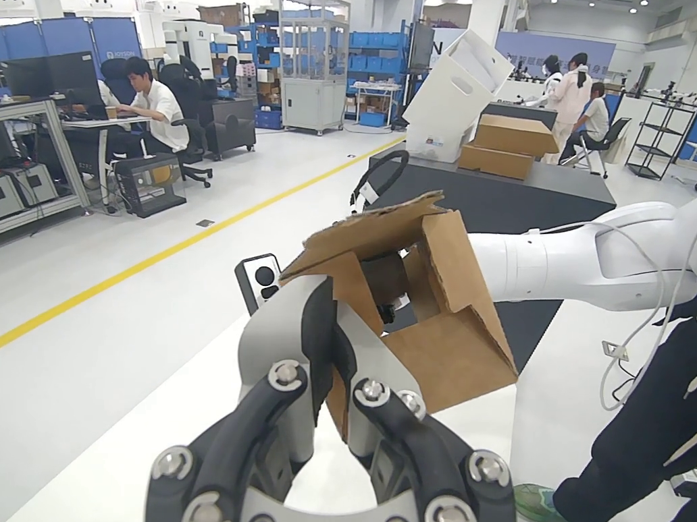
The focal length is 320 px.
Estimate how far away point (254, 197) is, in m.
3.17
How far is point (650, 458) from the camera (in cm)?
61.6
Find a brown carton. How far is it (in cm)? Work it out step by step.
Location: (512, 135)
Edges: (477, 129), (555, 141)
Apparent span = √((555 - 477)² + (141 - 129)²) = 79 px
Real span ≈ 22.3 cm
Distance from the camera = focal length · real span / apparent span = 320 · 22.3 / 79 = 90.3 cm
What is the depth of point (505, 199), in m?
0.96
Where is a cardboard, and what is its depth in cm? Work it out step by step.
Location: (473, 157)
Edges: (460, 155), (530, 168)
Apparent span = √((530 - 460)² + (168 - 155)²) = 71 px
Real span ≈ 21.0 cm
Distance from the camera = focal length · real span / apparent span = 320 · 21.0 / 71 = 94.6 cm
